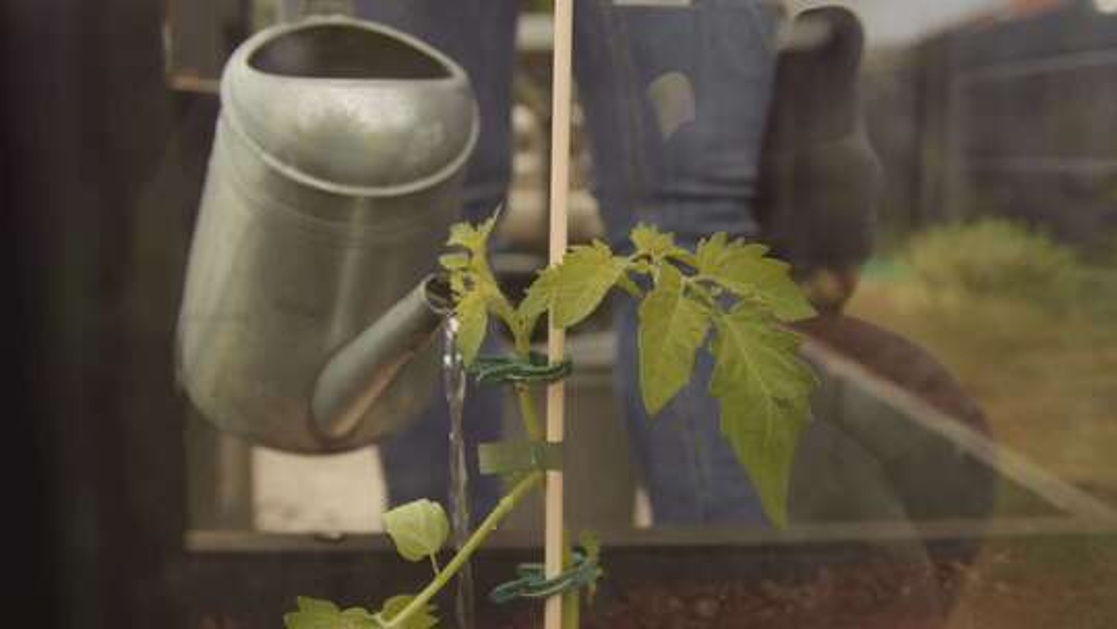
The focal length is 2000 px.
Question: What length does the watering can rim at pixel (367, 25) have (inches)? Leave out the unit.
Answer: 6.2

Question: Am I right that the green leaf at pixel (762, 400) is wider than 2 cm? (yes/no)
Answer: Yes

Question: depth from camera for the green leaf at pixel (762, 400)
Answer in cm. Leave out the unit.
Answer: 96.4

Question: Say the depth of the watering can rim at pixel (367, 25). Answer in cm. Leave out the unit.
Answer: 118.1

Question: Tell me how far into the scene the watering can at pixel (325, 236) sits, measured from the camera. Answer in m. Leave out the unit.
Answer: 1.178

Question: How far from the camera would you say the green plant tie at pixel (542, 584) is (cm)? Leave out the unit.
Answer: 102.7

